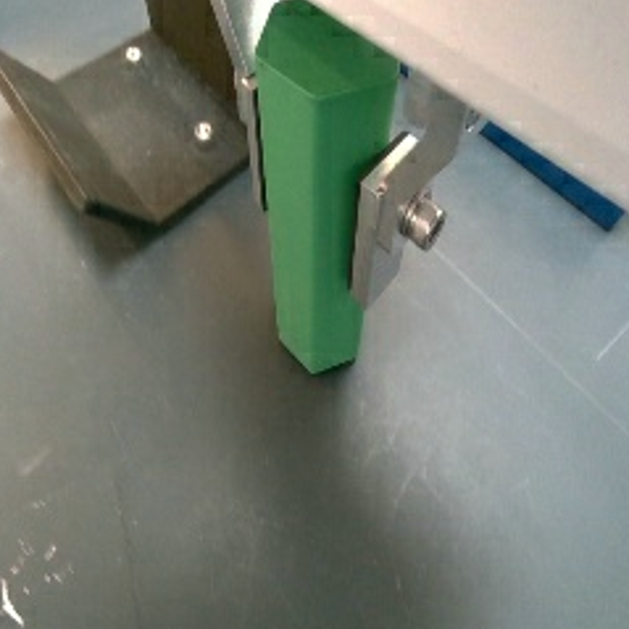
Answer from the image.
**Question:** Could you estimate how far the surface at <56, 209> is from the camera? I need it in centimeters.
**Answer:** 21.3 cm.

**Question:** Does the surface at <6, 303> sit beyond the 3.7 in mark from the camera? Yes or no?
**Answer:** Yes.

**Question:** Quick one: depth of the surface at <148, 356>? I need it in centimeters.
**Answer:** 18.0 cm.

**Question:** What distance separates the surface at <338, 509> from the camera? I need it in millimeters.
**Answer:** 158 mm.

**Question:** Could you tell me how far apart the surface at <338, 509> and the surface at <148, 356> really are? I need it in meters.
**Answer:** 0.095 m.

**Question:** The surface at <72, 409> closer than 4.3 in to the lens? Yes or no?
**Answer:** No.

